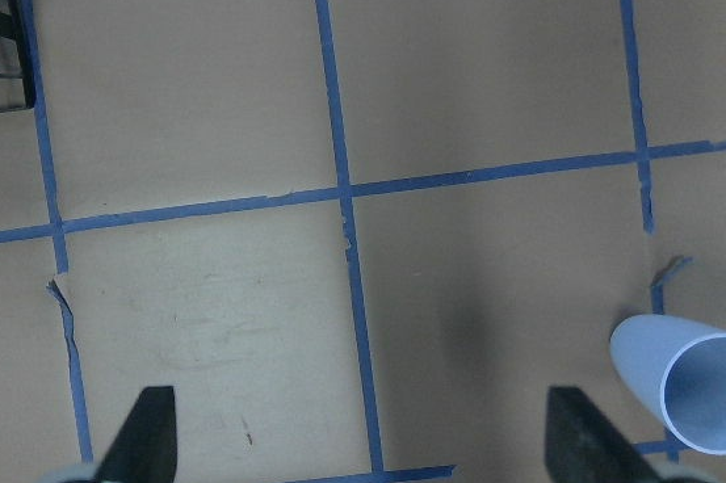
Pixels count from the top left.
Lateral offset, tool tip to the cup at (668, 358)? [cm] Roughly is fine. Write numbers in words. twenty-two centimetres right
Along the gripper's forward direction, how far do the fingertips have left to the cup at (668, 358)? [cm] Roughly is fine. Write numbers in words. twenty-three centimetres
